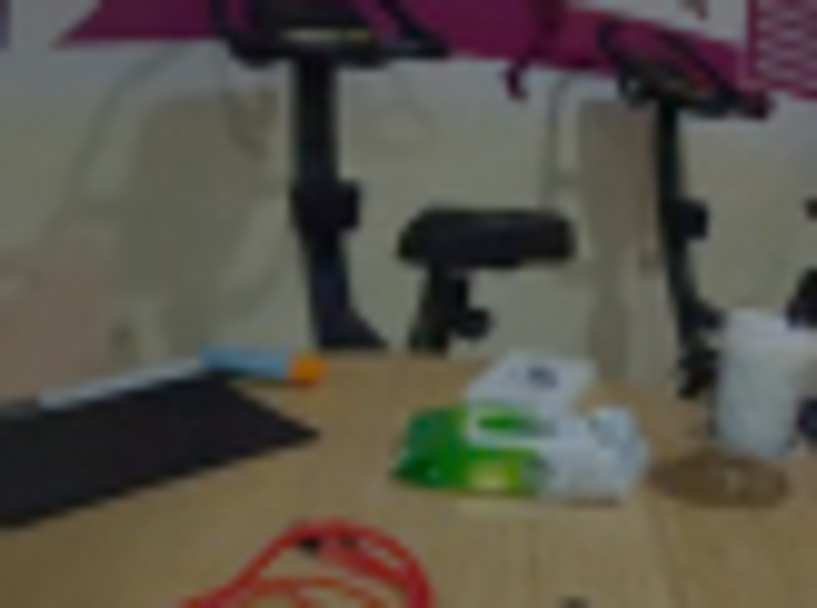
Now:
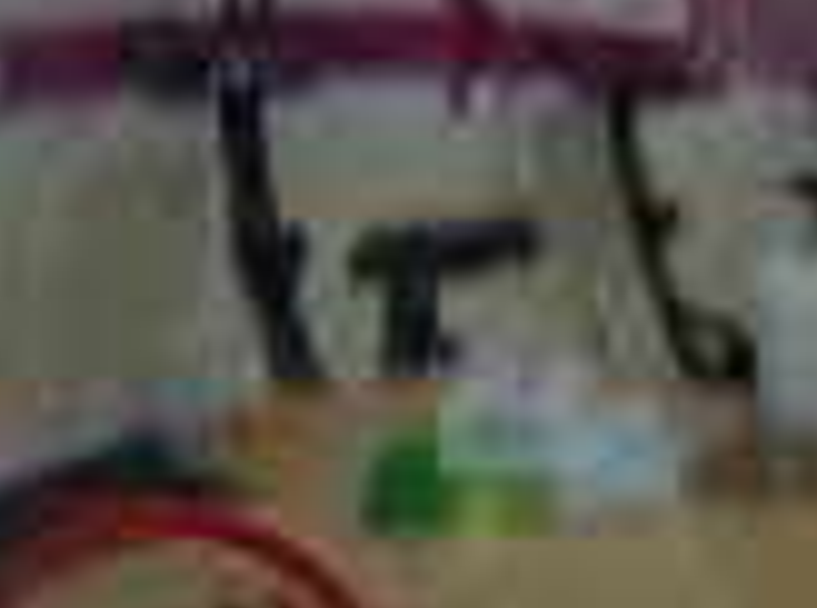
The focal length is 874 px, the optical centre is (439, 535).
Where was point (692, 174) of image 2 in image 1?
[726, 182]
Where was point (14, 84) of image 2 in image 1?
[104, 13]
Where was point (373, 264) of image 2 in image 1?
[418, 253]
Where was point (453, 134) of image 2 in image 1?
[509, 106]
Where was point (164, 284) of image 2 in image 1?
[220, 216]
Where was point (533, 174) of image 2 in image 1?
[577, 160]
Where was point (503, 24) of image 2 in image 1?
[570, 10]
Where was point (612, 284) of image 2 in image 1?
[636, 272]
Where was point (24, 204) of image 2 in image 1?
[100, 126]
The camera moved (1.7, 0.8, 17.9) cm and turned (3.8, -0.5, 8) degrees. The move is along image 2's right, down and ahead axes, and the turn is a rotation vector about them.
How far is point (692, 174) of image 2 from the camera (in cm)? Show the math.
In image 1: (726, 182)
Lens distortion: too large to triangulate
Depth ≈ 265.2 cm
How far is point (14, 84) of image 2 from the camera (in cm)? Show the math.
In image 1: (104, 13)
Lens distortion: too large to triangulate
Depth ≈ 162.4 cm
